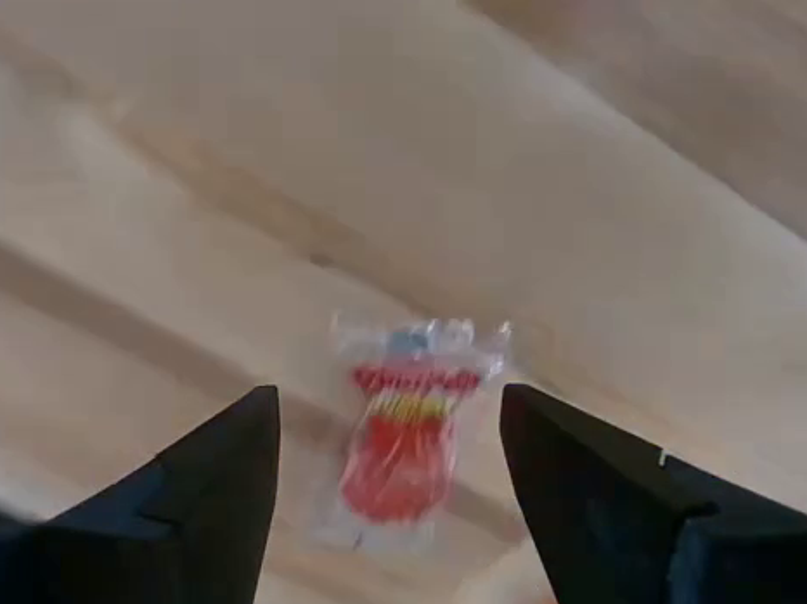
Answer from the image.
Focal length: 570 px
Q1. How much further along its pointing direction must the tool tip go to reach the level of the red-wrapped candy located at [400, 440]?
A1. The along-axis distance from the fingertips to the red-wrapped candy located at [400, 440] works out to 0.6 inches.

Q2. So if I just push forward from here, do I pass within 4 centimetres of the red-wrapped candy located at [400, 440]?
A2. Yes.

